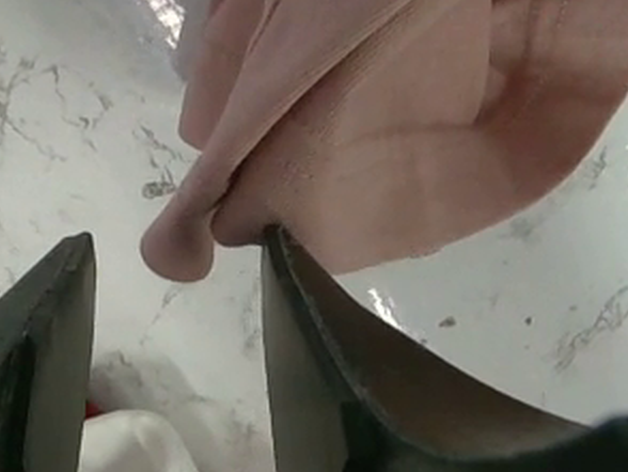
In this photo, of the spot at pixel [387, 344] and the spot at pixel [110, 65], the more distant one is the spot at pixel [110, 65].
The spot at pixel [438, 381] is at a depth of 3.5 inches.
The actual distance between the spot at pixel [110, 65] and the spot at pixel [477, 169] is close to 3.9 inches.
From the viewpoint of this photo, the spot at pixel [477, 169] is 8.4 inches away.
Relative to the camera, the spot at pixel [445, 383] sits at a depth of 3.4 inches.
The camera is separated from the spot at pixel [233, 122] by 5.3 inches.
